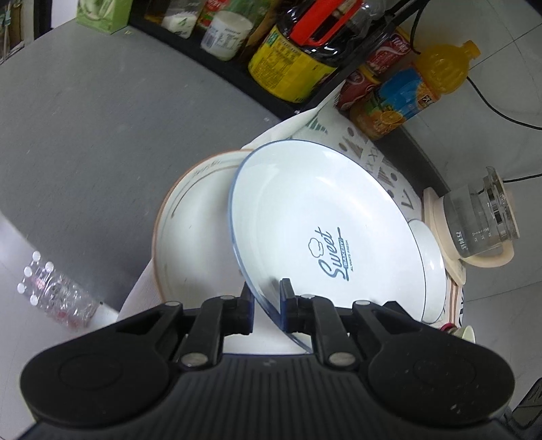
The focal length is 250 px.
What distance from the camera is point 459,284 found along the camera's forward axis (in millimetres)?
446

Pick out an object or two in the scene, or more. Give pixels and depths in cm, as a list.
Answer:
- larger tan-rimmed plate [190, 237]: 19.3 cm

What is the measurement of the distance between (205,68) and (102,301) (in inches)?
11.78

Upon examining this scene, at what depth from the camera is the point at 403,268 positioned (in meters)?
0.220

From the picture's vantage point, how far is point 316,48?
0.751ft

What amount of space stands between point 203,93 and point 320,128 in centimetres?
17.7

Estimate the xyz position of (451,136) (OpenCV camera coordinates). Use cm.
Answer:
(38.9, -18.9, 40.6)

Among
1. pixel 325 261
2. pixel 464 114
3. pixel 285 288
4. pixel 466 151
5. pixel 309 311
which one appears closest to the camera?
pixel 309 311

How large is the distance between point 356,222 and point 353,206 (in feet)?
0.053

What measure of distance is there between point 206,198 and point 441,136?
0.501 m

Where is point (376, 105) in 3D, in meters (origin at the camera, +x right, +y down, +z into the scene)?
(0.181, -0.202, 0.361)

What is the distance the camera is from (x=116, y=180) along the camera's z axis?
19.0cm

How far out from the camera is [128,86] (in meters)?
0.219

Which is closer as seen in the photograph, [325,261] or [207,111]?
[325,261]

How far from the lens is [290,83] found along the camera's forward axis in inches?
10.58

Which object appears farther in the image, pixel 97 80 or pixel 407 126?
pixel 407 126

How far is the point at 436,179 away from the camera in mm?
485

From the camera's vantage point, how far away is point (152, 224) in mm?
198
